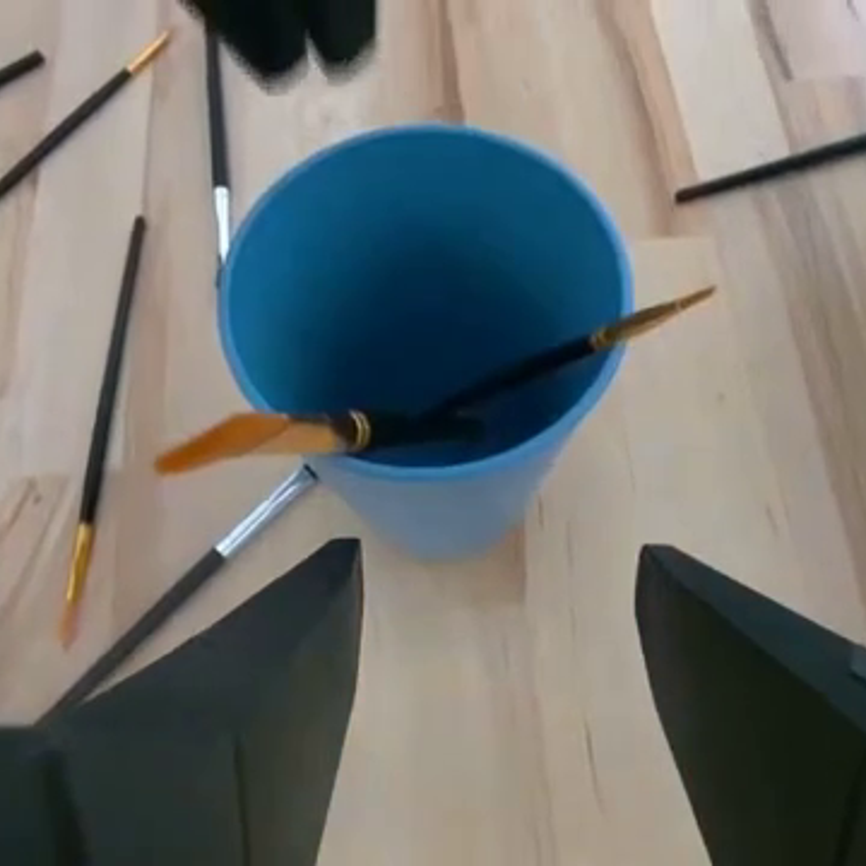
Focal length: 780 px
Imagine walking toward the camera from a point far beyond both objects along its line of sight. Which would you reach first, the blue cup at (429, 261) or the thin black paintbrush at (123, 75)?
the thin black paintbrush

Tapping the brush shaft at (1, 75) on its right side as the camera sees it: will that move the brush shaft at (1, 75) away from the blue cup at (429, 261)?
yes

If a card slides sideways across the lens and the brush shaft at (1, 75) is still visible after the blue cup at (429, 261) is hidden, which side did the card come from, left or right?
right

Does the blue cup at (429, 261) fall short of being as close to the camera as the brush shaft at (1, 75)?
no

